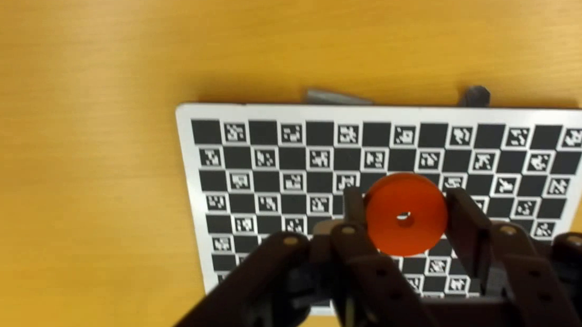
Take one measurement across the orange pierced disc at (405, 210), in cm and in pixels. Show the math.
Actual size: about 3.5 cm
Endpoints: (400, 173), (412, 254)
Size in the image = sqrt((412 - 400)^2 + (254 - 173)^2) = 82 px
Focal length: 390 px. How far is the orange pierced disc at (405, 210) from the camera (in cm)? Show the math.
Depth = focal length * actual size / size in the image = 390 * 3.5 / 82 = 16.6 cm
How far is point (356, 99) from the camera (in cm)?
27.9
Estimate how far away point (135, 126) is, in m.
0.29
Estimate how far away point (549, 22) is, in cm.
26.4
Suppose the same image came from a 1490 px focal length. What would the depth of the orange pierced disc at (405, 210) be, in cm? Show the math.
Depth = focal length * actual size / size in the image = 1490 * 3.5 / 82 = 63.6 cm
